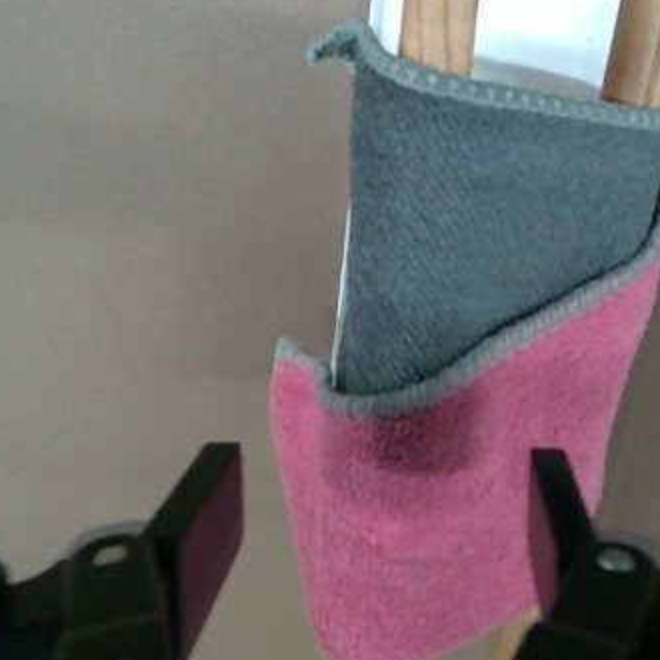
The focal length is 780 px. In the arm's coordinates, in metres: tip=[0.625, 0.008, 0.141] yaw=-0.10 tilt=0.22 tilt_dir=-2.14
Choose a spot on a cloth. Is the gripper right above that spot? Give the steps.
Cloth: pixel (467, 393)
Where the gripper would land: (390, 485)
Offset right in the image ~ 0.017 m
Offset up in the image ~ 0.022 m
Image right, in the arm's axes = (cos(yaw), sin(yaw)) = (cos(-0.10), sin(-0.10)) = (0.995, -0.100)
Image up, in the arm's axes = (-sin(yaw), cos(yaw)) = (0.100, 0.995)
Move = offset right * image right + offset up * image up = 0.017 * (0.995, -0.100) + 0.022 * (0.100, 0.995) = (0.019, 0.020) m
Target = tip + move = (0.625, 0.008) + (0.019, 0.020) = (0.644, 0.028) m
Length of the move = sqrt(0.019**2 + 0.020**2) = 0.028 m
Lined up (within 0.02 m)? 0.028 >= 0.02, so no
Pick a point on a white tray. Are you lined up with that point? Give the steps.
White tray: pixel (537, 29)
Where the gripper would land: (390, 485)
Offset right in the image ~ 0.034 m
Offset up in the image ~ 0.094 m
Image right, in the arm's axes = (cos(yaw), sin(yaw)) = (cos(-0.10), sin(-0.10)) = (0.995, -0.100)
Image up, in the arm's axes = (-sin(yaw), cos(yaw)) = (0.100, 0.995)
Move = offset right * image right + offset up * image up = 0.034 * (0.995, -0.100) + 0.094 * (0.100, 0.995) = (0.043, 0.090) m
Target = tip + move = (0.625, 0.008) + (0.043, 0.090) = (0.668, 0.098) m
Length of the move = sqrt(0.043**2 + 0.090**2) = 0.100 m
Lined up (within 0.02 m)? 0.100 >= 0.02, so no
